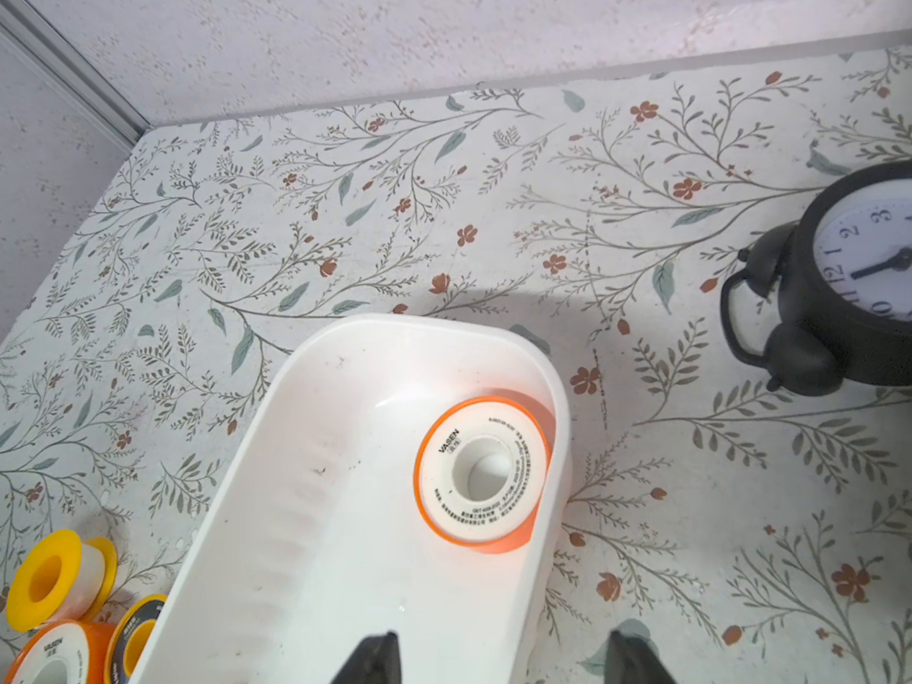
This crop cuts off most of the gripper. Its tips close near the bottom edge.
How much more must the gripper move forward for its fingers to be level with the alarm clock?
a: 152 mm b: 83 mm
a
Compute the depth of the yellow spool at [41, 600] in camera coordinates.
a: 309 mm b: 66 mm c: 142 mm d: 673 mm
a
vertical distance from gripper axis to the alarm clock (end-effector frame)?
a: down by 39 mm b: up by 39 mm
b
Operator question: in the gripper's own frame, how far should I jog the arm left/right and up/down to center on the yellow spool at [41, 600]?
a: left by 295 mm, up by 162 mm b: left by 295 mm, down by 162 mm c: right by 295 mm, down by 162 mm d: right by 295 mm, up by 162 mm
b
